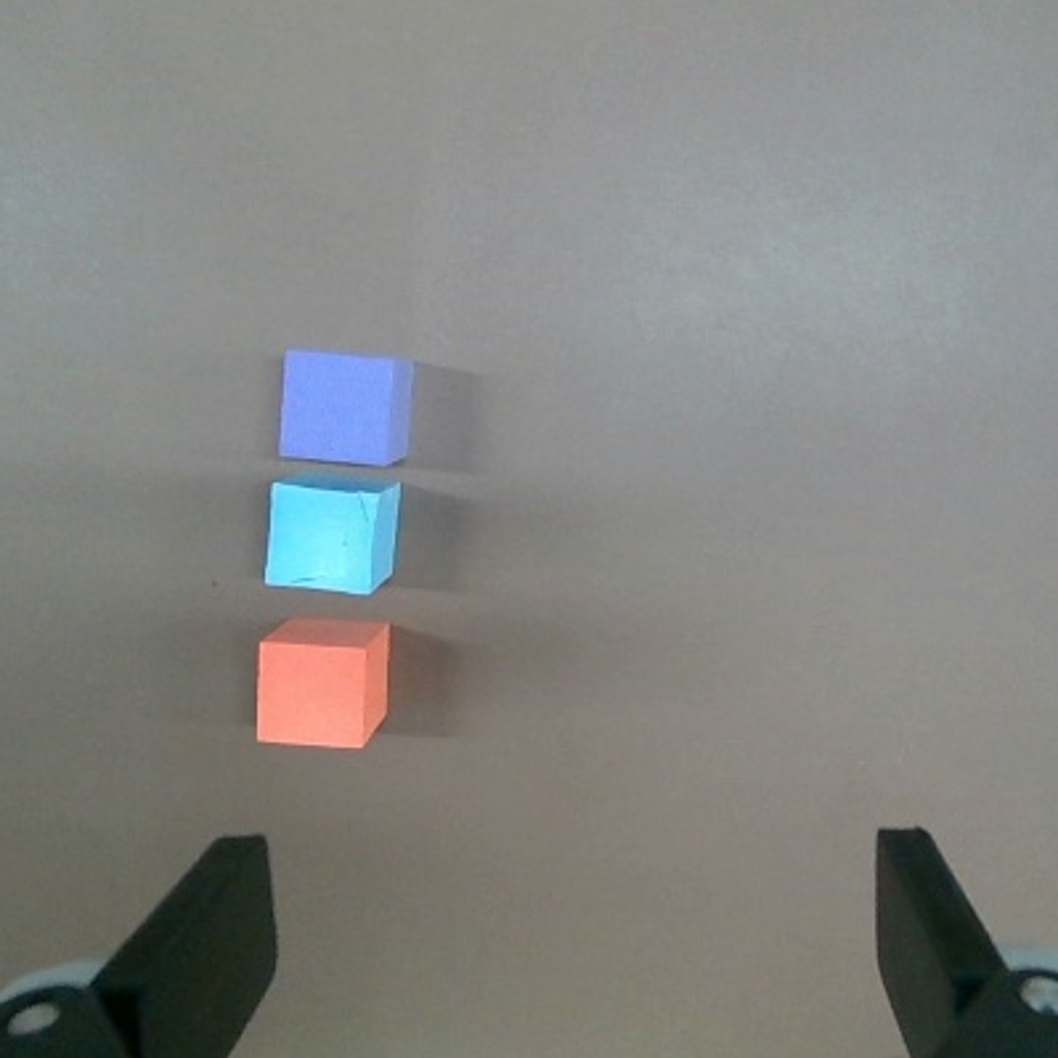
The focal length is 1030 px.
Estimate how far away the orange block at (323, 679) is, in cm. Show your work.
Real span ≈ 7.6 cm
Edges: (323, 619), (323, 743)
Span in pixels = 743 − 619 = 124 px
Depth = focal length × real span ÷ span in pixels = 1030 × 7.6 ÷ 124 = 63.1 cm
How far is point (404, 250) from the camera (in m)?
0.618
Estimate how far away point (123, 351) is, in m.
0.625
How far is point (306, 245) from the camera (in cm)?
61.7
